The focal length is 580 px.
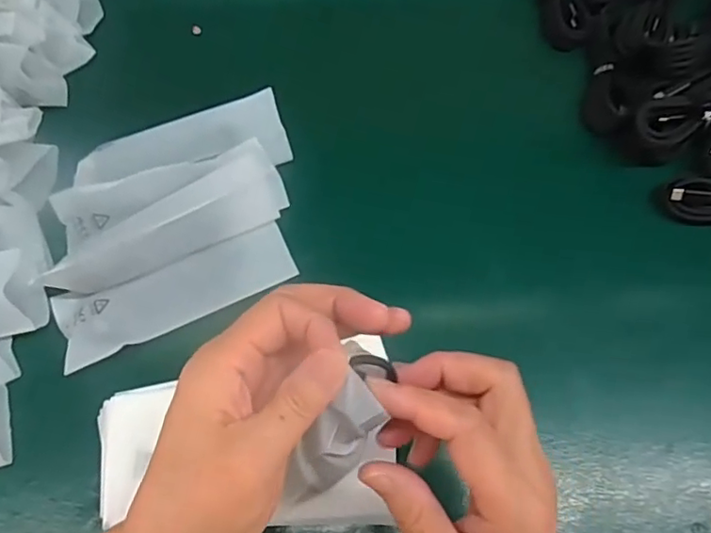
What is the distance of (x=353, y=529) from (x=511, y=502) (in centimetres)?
14.2

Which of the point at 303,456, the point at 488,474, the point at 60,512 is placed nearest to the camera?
the point at 488,474

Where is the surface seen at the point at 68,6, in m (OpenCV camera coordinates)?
(-0.227, -0.204, 0.465)

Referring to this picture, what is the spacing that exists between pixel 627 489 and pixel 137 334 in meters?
0.32

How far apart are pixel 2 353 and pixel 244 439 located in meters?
0.24

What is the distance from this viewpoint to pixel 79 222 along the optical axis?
0.40 meters

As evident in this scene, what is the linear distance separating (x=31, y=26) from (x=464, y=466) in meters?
0.43

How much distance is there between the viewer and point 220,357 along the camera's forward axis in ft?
0.76

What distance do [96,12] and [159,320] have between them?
28.0cm

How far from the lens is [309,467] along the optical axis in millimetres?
284

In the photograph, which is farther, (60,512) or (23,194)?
(23,194)

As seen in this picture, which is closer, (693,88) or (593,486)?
(593,486)

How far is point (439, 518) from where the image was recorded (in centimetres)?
23.8

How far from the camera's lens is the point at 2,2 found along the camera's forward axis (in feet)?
1.39

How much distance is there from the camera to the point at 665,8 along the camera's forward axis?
463mm

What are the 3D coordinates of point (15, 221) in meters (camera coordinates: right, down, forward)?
(-0.239, -0.030, 0.405)

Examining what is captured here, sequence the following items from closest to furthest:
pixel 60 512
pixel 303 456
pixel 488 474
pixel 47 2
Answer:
pixel 488 474 < pixel 303 456 < pixel 60 512 < pixel 47 2

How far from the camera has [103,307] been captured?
0.38 metres

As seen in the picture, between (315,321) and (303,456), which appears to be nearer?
(315,321)

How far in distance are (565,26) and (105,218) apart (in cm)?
38.6

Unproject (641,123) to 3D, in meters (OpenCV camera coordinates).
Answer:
(0.198, -0.098, 0.414)

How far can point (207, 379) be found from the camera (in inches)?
9.02

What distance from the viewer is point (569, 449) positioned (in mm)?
363
